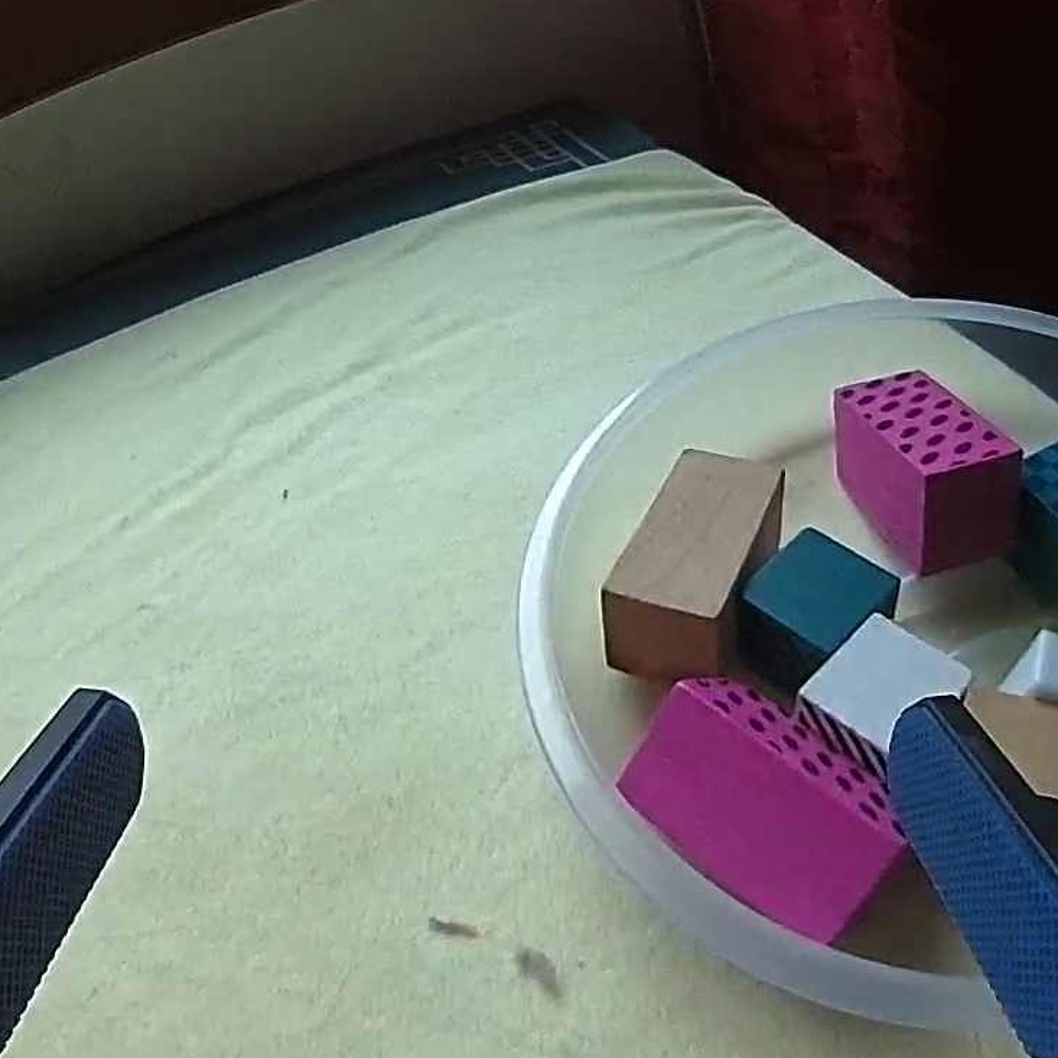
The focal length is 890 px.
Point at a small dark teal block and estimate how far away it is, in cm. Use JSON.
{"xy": [822, 599], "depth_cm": 19.5}
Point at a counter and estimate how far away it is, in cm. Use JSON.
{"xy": [165, 556], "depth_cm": 29.3}
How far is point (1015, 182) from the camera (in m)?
0.388
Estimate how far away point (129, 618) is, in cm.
27.2
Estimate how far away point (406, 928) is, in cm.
18.0
